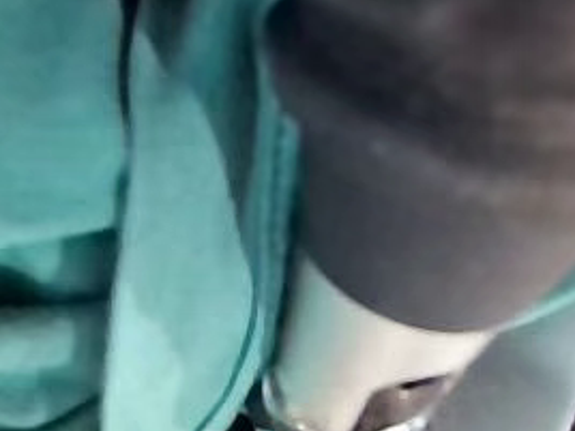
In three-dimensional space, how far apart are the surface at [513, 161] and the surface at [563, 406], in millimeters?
The surface at [513, 161] and the surface at [563, 406] sit about 173 millimetres from each other.
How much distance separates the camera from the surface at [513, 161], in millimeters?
Along the camera's viewing axis, the surface at [513, 161] is 62 millimetres out.
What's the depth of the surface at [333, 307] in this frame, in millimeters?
The estimated depth of the surface at [333, 307] from the camera is 80 millimetres.
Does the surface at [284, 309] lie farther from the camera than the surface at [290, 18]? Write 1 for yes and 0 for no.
1
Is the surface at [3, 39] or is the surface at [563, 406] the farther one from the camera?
Of the pair the surface at [3, 39] and the surface at [563, 406], the one farther out is the surface at [563, 406].
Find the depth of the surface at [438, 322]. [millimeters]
The camera sees the surface at [438, 322] at a depth of 76 millimetres.
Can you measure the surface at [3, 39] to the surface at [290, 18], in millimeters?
distance from the surface at [3, 39] to the surface at [290, 18] is roughly 31 millimetres
